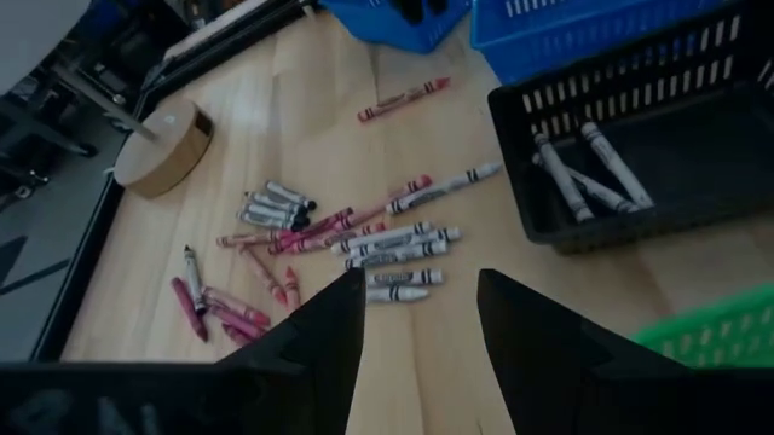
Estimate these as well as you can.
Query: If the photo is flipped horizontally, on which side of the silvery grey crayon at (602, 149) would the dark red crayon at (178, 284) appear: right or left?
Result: right
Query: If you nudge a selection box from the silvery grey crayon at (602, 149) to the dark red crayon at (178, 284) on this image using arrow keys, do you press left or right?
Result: left
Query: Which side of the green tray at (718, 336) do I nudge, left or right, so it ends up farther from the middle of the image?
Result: left
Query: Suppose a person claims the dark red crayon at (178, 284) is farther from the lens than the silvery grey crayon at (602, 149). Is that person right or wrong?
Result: right
